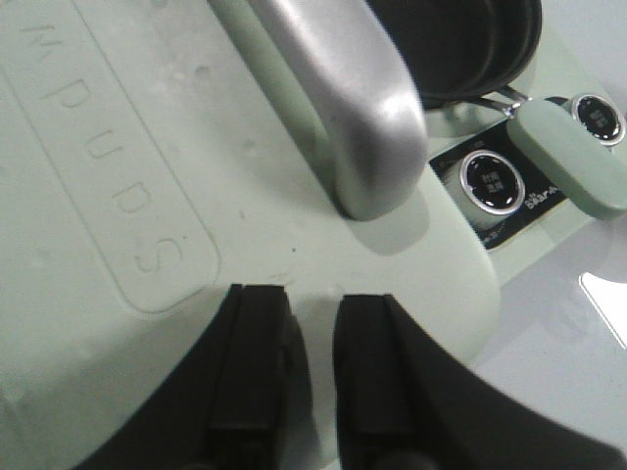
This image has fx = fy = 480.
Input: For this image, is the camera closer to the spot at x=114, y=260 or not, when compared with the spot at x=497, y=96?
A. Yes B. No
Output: A
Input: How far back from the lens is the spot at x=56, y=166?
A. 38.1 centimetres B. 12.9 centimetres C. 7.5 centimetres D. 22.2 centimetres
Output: B
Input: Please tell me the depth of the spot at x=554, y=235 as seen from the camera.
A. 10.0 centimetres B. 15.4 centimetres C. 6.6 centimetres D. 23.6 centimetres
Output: D
